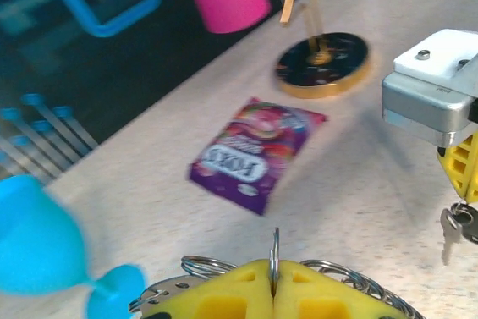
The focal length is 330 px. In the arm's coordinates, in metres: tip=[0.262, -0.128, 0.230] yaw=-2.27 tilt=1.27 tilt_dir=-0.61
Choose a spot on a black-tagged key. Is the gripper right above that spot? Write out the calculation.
Black-tagged key: at (463, 224)
Going straight down, the gripper lands: below the image
Offset right in the image ≈ 0.097 m
Offset up in the image ≈ 0.091 m
Image right, in the arm's axes = (cos(yaw), sin(yaw)) = (cos(-2.27), sin(-2.27)) = (-0.644, -0.765)
Image up, in the arm's axes = (-sin(yaw), cos(yaw)) = (0.765, -0.644)
Move = offset right × image right + offset up × image up = 0.097 × (-0.644, -0.765) + 0.091 × (0.765, -0.644) = (0.007, -0.133) m
Target = tip + move = (0.262, -0.128) + (0.007, -0.133) = (0.269, -0.261) m
Length of the move = √(0.007² + (-0.133)²) = 0.133 m
Lined up (within 0.02 m)? 0.133 ≥ 0.02, so no
